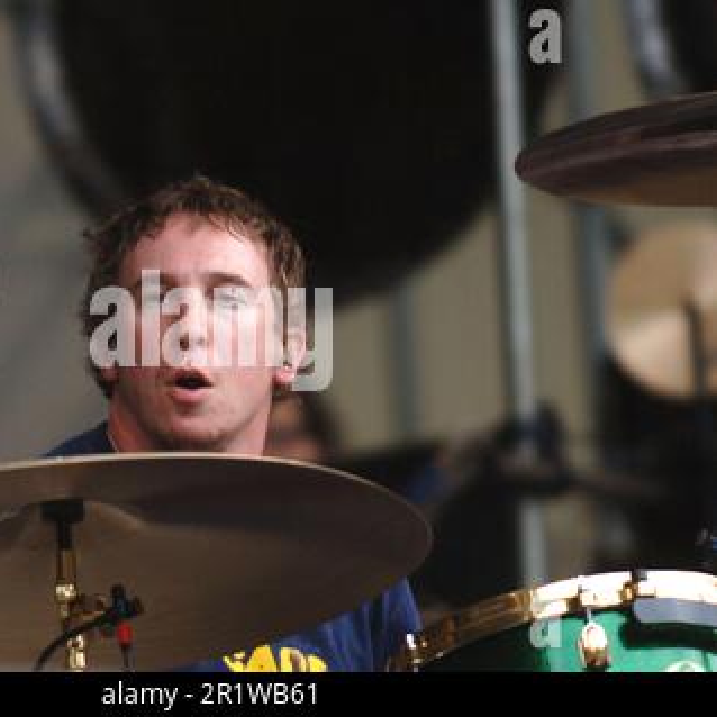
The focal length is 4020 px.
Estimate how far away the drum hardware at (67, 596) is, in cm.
422.7
